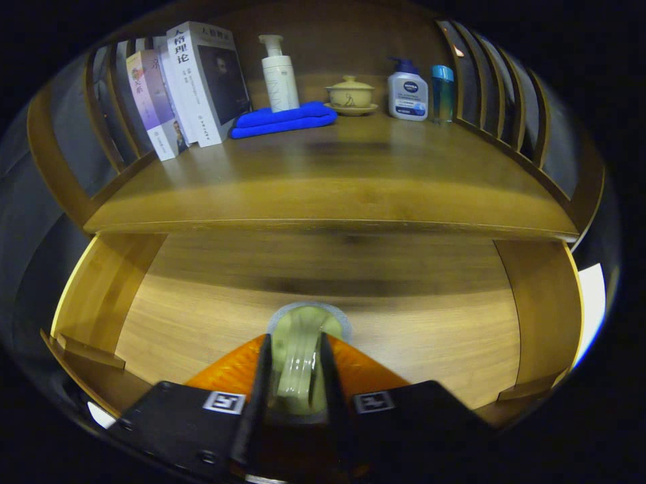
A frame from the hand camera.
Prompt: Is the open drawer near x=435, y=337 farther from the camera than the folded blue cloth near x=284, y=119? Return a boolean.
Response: False

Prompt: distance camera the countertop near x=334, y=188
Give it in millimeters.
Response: 137 mm from the camera.

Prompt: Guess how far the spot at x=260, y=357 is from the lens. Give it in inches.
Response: Close to 4.0 in.

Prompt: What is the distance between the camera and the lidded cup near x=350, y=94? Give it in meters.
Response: Somewhere near 0.245 m.

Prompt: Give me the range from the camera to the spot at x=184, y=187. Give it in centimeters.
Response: 16.3 cm.

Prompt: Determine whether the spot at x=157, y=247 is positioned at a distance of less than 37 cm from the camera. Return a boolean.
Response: True

